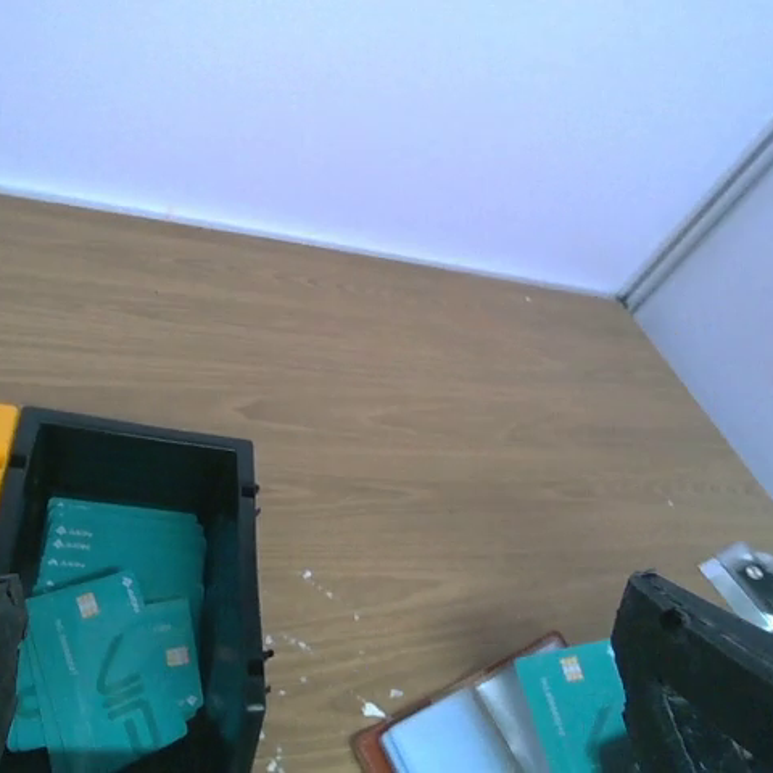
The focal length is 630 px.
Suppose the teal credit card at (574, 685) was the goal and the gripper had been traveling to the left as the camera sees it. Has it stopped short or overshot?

overshot

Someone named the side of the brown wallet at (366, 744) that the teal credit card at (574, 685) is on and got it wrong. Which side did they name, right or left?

left

